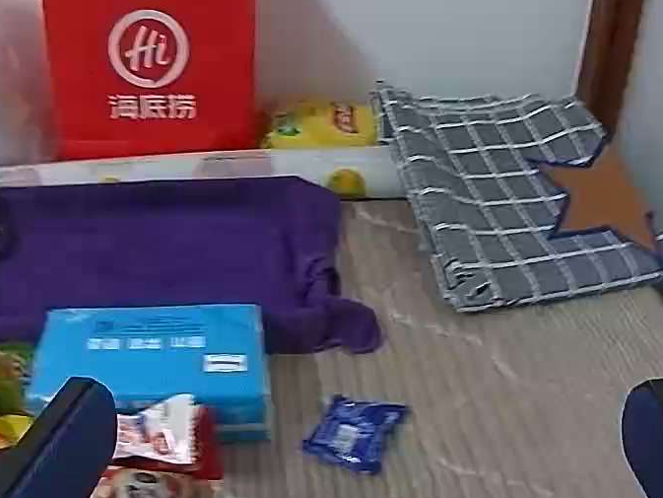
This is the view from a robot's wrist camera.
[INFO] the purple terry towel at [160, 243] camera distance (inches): 22
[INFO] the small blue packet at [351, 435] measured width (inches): 2
